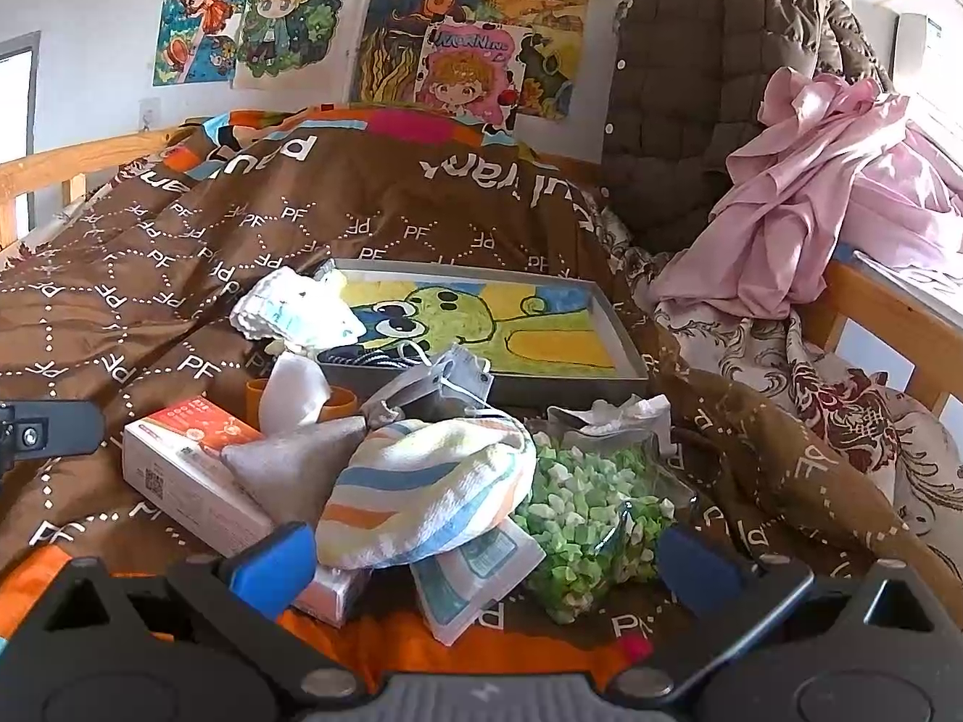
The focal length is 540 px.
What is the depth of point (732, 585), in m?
0.090
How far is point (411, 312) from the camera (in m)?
0.631
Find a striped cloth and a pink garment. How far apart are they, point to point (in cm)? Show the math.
Striped cloth: pixel (418, 490), depth ≈ 27.7 cm
Pink garment: pixel (837, 166), depth ≈ 53.0 cm
Gap in the image plane ≈ 58.7 cm
Depth gap = 53.0 − 27.7 = 25.3 cm
Straight-line distance = √(gap in the image plane² + depth gap²) = √(58.7² + 25.3²) = 63.9 cm
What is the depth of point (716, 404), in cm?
46.0
